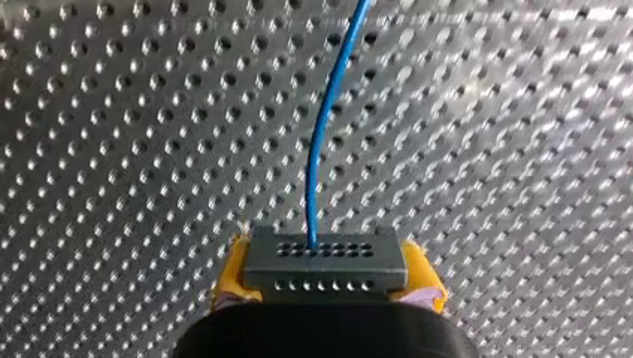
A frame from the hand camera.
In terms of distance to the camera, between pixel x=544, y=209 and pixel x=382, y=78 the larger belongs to pixel x=544, y=209.
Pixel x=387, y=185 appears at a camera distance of 11.3 inches.
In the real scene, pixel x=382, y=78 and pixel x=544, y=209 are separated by 5.5 inches, point to point.
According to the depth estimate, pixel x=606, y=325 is 13.4 inches from the camera.
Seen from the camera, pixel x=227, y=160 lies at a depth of 11.0 inches.
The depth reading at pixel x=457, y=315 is 13.3 inches.
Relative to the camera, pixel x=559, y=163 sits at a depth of 10.9 inches.
